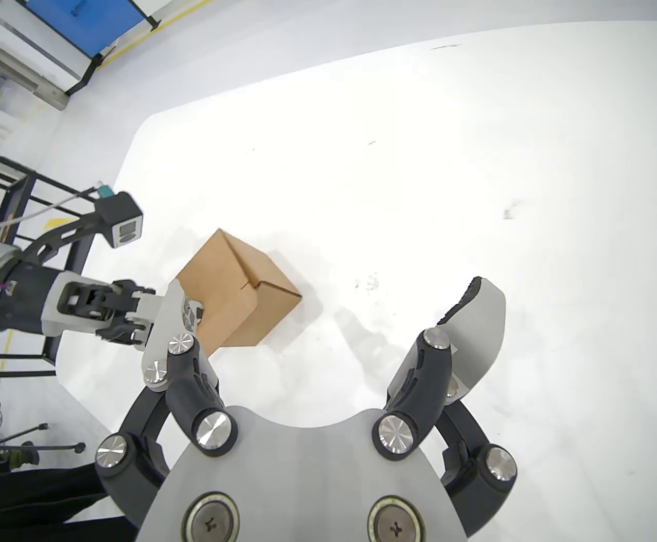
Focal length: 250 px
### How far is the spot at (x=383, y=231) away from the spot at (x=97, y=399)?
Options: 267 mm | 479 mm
479 mm

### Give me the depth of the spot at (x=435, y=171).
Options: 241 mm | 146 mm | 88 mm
241 mm

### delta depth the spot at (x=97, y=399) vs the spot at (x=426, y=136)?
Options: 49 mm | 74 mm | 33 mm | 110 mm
110 mm

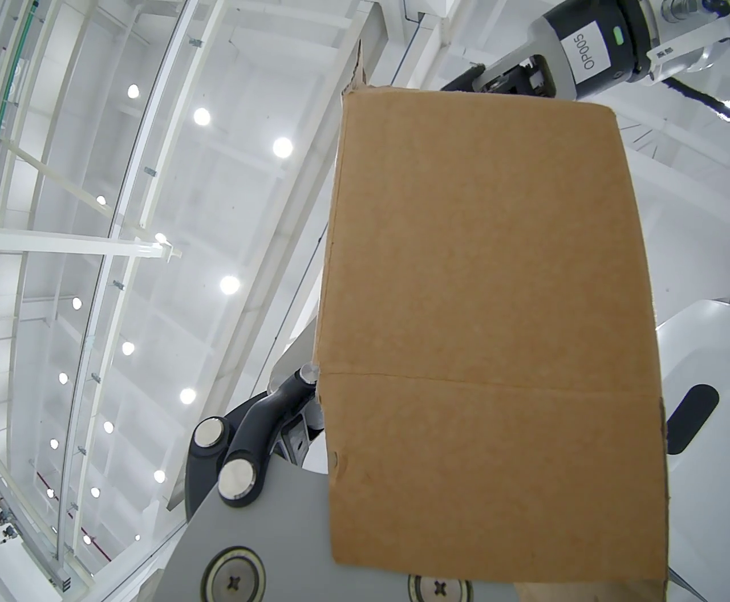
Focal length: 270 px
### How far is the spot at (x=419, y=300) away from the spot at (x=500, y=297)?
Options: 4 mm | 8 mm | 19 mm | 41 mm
19 mm

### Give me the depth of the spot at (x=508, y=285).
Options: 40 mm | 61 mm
61 mm

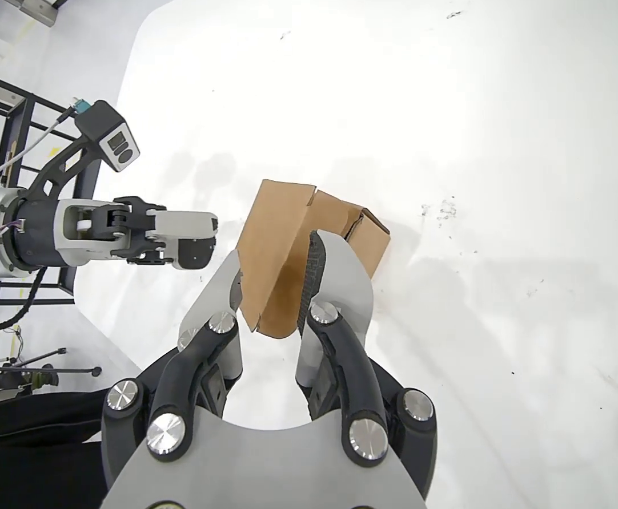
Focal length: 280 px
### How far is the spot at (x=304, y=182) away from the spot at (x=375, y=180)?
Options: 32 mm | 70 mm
70 mm

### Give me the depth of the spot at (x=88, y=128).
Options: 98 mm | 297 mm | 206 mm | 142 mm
206 mm

